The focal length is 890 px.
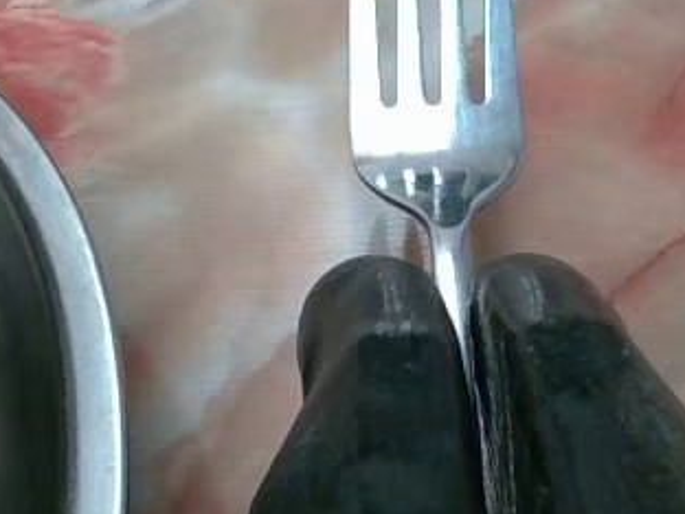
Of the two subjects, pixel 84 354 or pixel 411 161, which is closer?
pixel 84 354

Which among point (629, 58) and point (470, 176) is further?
point (629, 58)

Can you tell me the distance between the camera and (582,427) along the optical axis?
0.07m

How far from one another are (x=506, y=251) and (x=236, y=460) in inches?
2.01

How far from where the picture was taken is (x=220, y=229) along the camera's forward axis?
14.1cm

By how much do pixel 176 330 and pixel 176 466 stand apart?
22 mm

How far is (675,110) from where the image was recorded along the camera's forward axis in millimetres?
153

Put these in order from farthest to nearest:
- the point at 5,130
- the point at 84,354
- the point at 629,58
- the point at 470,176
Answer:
the point at 629,58
the point at 470,176
the point at 5,130
the point at 84,354

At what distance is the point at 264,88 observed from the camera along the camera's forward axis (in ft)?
0.54

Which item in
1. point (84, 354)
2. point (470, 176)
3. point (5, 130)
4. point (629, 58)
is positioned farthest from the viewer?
point (629, 58)

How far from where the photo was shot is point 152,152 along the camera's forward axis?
0.509 ft

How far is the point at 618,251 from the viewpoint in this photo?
135mm

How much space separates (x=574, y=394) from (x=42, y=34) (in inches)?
5.81

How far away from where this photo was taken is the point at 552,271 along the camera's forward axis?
96mm

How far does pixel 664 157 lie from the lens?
0.480 ft

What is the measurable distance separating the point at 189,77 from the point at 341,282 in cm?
8.1

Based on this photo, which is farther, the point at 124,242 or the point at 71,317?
the point at 124,242

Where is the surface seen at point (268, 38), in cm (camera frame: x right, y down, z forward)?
(-1.4, -4.2, 17.3)

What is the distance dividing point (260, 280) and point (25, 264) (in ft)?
0.14

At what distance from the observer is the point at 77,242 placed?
0.10 meters

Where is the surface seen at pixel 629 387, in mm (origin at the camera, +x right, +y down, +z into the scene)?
(23, 10, 69)

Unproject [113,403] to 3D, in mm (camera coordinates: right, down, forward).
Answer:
(-22, 14, 84)
